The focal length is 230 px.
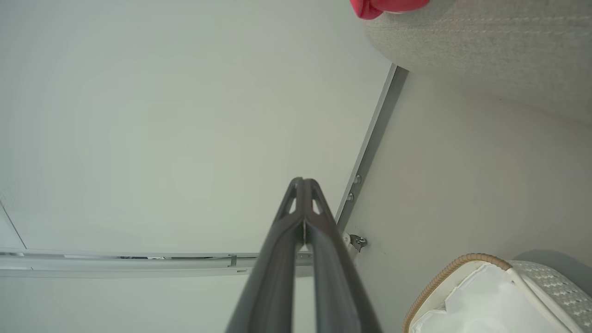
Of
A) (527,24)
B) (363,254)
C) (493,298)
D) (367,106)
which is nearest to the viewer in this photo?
(527,24)

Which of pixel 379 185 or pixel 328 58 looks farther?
pixel 379 185

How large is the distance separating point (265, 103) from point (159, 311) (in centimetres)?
71.3

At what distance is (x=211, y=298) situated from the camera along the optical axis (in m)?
0.748

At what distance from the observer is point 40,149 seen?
23.66 inches

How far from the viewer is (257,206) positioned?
33.59 inches

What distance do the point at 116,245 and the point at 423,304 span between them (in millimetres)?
999

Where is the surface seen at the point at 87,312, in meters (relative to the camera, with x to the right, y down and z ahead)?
(-0.610, 0.432, 0.634)

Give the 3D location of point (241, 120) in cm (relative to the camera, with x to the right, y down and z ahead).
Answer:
(-16.0, -13.5, 68.0)

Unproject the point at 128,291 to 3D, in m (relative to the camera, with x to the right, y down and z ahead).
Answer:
(-0.535, 0.405, 0.712)

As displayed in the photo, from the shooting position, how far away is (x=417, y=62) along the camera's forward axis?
0.294m

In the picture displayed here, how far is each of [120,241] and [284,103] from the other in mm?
783

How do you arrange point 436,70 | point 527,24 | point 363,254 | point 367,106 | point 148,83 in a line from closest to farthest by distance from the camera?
1. point 527,24
2. point 436,70
3. point 148,83
4. point 367,106
5. point 363,254

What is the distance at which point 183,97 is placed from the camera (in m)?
0.616

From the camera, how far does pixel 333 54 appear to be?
628mm

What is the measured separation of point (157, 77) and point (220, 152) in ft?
0.865

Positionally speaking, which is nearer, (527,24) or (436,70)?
(527,24)

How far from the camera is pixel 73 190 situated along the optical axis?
688mm

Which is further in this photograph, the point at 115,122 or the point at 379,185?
the point at 379,185

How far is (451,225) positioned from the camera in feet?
1.720

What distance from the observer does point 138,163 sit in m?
0.682

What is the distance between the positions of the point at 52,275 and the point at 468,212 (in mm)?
1216

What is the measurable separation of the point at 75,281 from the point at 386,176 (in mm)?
1076
